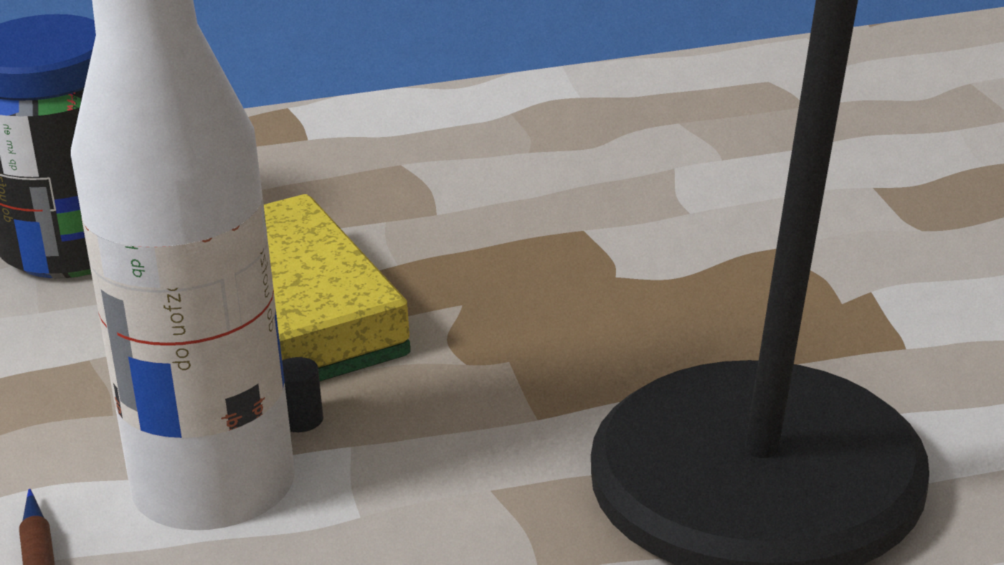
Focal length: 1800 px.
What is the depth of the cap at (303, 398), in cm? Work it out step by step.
Actual size ≈ 2.8 cm
Opposite edges: (299, 357), (307, 430)
Size in the image = √((307 − 299)² + (430 − 357)²) = 73 px
Distance from the camera = focal length × actual size / size in the image = 1800 × 2.8 / 73 = 69.0 cm
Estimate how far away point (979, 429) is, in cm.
67.1
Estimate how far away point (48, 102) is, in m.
0.75
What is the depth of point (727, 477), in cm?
62.1
